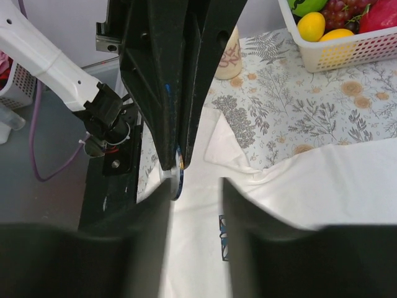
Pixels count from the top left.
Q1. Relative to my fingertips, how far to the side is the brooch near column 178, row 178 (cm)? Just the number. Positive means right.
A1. -1.1

